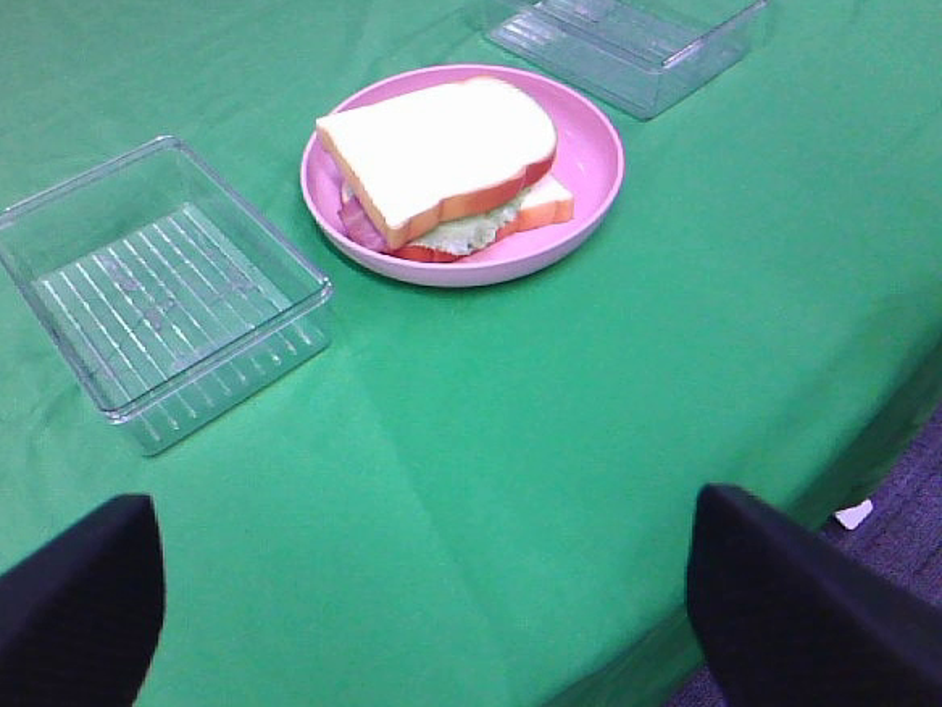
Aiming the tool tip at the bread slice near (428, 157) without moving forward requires 0.009 m to the right and 0.002 m up.
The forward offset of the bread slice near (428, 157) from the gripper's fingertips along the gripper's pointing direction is 0.392 m.
